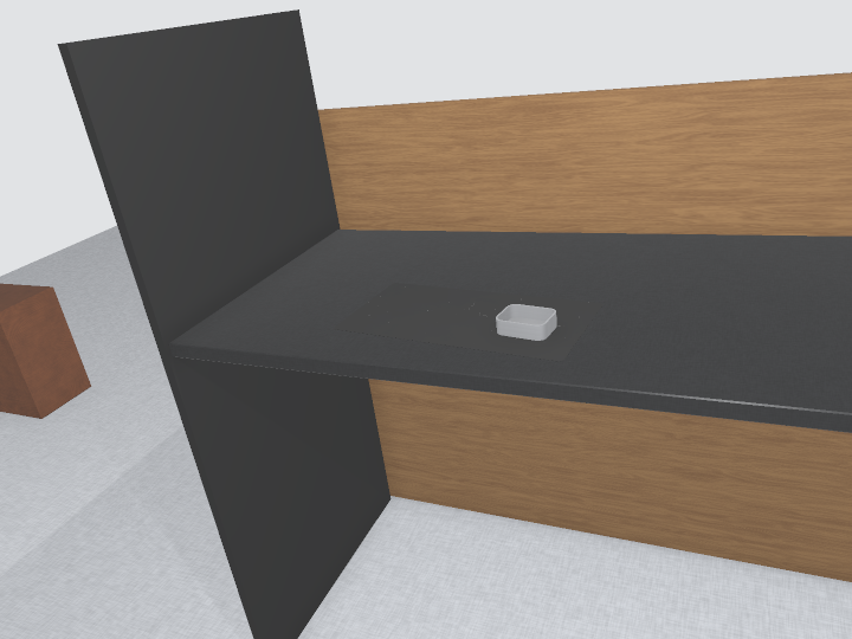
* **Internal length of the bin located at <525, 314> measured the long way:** 3.3 in
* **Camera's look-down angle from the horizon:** 25°
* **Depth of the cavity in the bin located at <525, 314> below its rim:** 0.9 in
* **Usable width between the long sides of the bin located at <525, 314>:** 2.5 in
